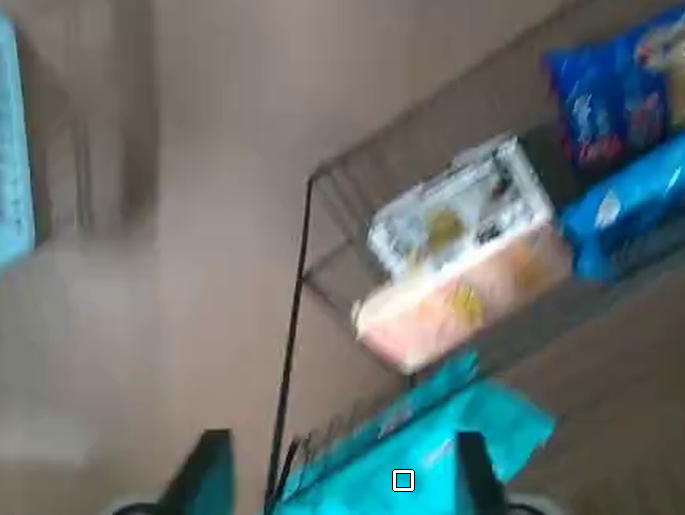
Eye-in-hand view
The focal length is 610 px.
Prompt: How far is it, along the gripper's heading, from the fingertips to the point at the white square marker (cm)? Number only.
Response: 8.7

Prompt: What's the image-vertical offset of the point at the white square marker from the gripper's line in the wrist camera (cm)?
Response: down by 5.4

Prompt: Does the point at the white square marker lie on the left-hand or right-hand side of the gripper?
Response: right

